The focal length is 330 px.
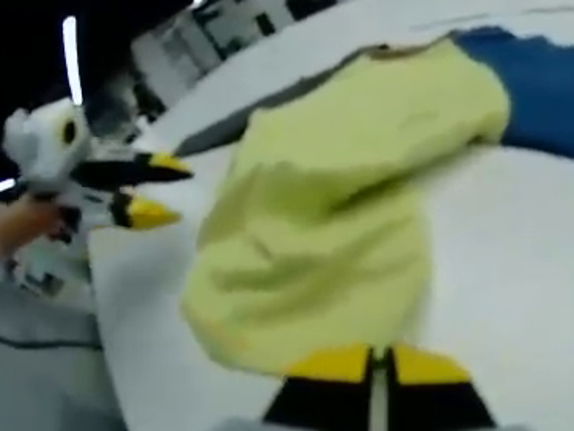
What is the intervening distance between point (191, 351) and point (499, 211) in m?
0.203

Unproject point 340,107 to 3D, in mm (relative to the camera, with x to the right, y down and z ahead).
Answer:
(50, -106, 311)

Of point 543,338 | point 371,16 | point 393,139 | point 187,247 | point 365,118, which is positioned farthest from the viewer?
point 371,16

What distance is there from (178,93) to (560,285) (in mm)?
6196

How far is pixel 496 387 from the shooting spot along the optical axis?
3.47 inches

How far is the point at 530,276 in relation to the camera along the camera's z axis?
105mm

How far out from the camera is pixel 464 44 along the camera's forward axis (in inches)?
10.09

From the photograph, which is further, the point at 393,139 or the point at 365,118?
the point at 365,118

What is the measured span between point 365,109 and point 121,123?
591.8 cm

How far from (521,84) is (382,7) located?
2.085 ft

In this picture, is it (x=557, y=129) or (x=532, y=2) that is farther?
(x=532, y=2)

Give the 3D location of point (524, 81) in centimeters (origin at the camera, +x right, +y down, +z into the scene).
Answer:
(16.5, -9.7, 17.6)

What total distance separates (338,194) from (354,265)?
47mm

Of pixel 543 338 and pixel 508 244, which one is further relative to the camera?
pixel 508 244

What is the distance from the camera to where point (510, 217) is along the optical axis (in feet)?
0.423

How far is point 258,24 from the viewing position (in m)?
3.198

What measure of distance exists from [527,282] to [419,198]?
79mm

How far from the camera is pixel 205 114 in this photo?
75.8 cm

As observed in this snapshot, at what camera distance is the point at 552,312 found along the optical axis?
9.0 centimetres

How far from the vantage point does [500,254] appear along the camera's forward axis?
121 mm

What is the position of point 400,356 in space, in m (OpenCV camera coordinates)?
(0.034, 0.047, 0.097)

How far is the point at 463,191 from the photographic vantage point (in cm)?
15.8

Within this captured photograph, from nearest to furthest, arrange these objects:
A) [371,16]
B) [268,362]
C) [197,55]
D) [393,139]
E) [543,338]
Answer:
[543,338]
[268,362]
[393,139]
[371,16]
[197,55]
